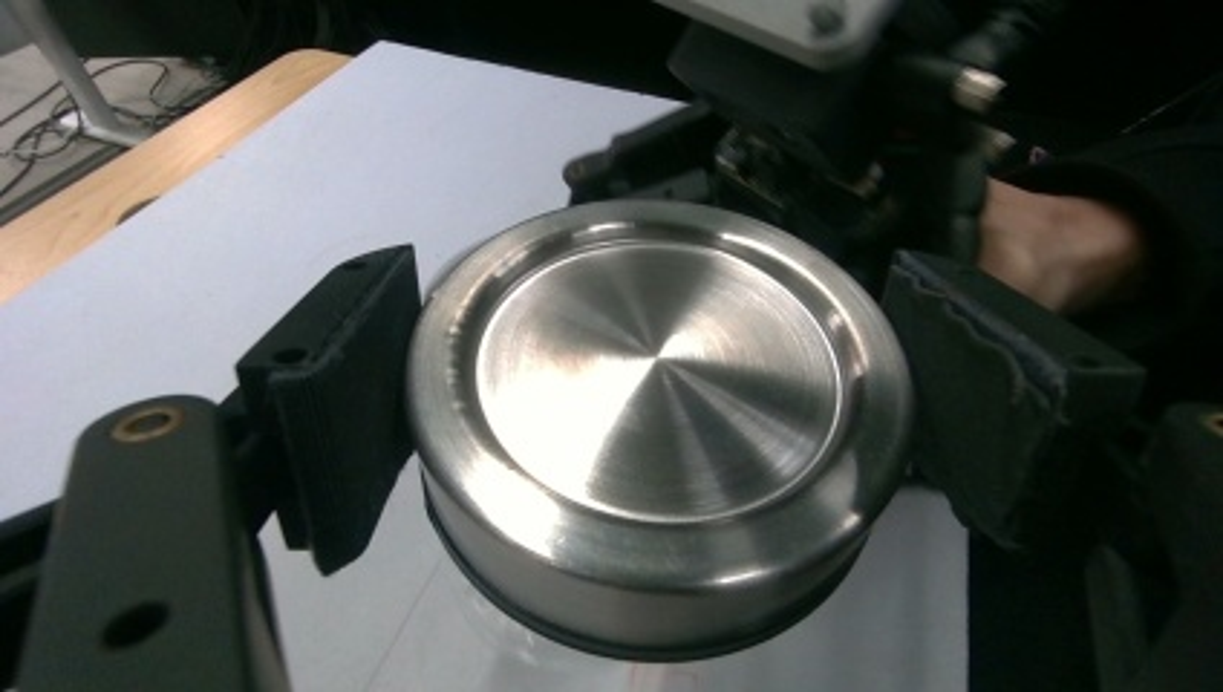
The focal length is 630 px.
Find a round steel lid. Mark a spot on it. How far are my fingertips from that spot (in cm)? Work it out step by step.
Where the fingertips would meet: pixel (639, 319), depth ~ 10.8 cm
Round steel lid: pixel (659, 376), depth ~ 8.9 cm
Forward = object depth - fingertip depth = 8.9 - 10.8 = -1.9 cm
Right of the fingertips ~ 0.2 cm
Down from the fingertips ~ 0.9 cm
Straight-line distance = sqrt(forward**2 + right**2 + down**2) = sqrt((-1.9)**2 + 0.2**2 + 0.9**2) = 2.1 cm
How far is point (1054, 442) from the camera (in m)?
0.072
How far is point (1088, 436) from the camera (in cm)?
7.2
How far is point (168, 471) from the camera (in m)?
0.062
